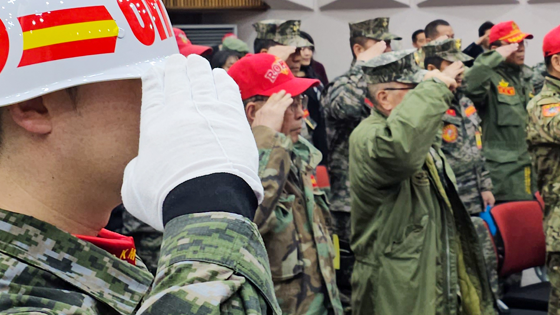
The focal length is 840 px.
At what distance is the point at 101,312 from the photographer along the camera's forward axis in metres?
0.84

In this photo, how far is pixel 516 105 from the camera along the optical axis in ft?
17.4

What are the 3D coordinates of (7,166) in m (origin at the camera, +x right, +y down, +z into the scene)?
(-0.28, 0.01, 0.87)

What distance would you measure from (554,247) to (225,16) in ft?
20.9

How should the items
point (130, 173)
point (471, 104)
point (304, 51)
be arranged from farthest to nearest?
point (304, 51) → point (471, 104) → point (130, 173)

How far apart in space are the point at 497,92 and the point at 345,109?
166 cm

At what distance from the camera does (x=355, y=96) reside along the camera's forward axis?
3933mm

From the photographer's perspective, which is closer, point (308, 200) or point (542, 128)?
point (308, 200)

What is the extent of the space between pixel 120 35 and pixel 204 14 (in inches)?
335

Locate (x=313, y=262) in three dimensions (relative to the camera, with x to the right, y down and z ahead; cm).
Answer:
(10, 31, 248)

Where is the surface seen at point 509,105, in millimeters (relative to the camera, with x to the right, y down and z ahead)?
(1460, -333, 5275)

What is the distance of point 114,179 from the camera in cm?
88

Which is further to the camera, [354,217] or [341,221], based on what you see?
[341,221]

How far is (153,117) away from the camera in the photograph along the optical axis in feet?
2.47

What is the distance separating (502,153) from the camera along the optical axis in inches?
206

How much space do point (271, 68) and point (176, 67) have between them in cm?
180

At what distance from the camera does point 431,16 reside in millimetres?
8120

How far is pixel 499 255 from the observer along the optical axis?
3.66 metres

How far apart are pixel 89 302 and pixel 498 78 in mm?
4770

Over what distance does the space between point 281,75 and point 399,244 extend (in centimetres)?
67

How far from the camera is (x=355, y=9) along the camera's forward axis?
27.8 feet

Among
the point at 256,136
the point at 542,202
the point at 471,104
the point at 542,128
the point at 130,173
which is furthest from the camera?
the point at 471,104
